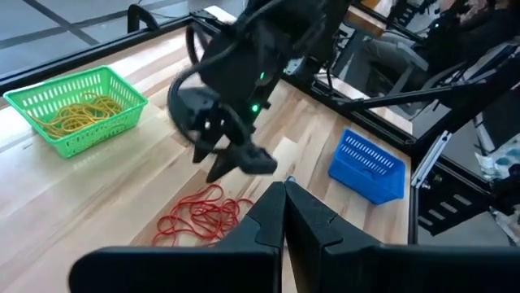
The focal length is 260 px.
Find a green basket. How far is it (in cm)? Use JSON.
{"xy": [38, 100], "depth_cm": 39.6}
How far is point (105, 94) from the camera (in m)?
0.48
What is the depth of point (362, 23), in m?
1.52
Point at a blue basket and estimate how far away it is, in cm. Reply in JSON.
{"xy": [360, 159], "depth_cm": 61.0}
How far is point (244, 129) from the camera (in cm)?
34.1
